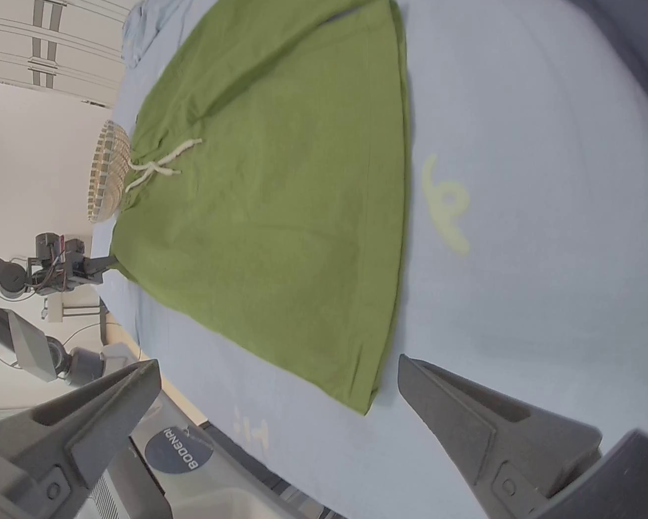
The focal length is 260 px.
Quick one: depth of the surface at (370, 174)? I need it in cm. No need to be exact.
Around 15 centimetres.
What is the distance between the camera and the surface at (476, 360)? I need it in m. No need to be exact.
About 0.12 metres.
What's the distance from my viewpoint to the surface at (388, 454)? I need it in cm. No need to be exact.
Maybe 14 centimetres.
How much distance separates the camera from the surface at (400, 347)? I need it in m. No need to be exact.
Roughly 0.14 metres.
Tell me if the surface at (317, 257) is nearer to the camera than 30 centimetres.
yes
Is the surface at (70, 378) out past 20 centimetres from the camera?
yes
